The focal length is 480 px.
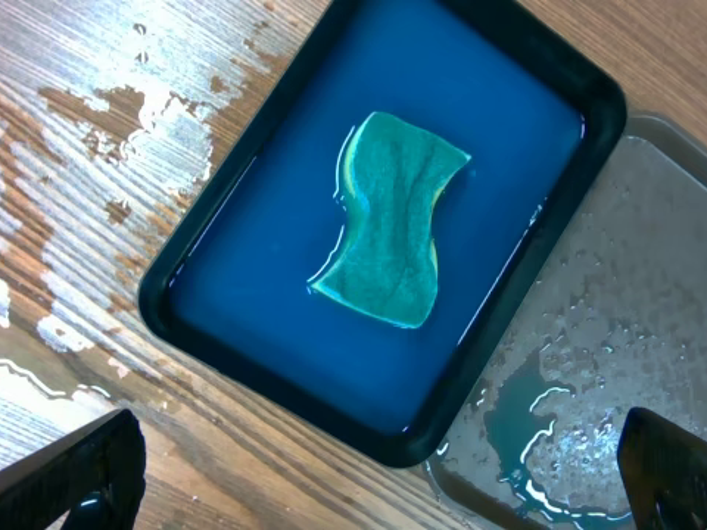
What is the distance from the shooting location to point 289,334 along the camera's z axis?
0.295m

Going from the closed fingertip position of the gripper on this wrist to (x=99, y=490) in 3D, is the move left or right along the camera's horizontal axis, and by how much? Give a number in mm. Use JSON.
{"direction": "left", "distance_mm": 49}

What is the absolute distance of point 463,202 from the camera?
307mm

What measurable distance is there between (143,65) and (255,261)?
0.131 metres

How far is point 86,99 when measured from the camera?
11.11 inches

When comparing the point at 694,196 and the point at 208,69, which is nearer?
the point at 208,69

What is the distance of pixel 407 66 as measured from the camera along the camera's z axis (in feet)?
0.990

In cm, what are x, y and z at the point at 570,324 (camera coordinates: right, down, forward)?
(15.0, 4.1, 32.1)

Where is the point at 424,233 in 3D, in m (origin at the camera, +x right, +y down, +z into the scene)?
(0.042, -0.018, 0.277)

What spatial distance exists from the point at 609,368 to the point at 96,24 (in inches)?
15.48

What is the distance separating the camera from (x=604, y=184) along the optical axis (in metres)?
0.323

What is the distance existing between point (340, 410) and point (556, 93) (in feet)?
0.823

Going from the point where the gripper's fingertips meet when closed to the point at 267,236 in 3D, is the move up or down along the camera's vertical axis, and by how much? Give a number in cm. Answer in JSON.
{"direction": "up", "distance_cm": 5.1}

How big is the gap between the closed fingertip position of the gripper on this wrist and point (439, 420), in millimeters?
200

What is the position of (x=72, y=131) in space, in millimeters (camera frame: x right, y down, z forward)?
(-160, -76, 281)

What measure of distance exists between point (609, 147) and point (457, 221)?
0.103m

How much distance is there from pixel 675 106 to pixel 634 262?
4.74 inches

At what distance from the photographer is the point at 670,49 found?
13.14 inches

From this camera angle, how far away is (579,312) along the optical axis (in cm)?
32.2

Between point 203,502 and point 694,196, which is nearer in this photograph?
point 203,502

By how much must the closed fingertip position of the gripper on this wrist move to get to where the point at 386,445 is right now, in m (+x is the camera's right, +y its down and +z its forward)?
(0.016, 0.077, 0.196)

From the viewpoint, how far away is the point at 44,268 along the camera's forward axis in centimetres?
28.1

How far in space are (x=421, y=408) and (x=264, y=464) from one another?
104 mm

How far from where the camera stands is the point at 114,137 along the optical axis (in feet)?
0.932

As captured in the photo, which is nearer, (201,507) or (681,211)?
(201,507)
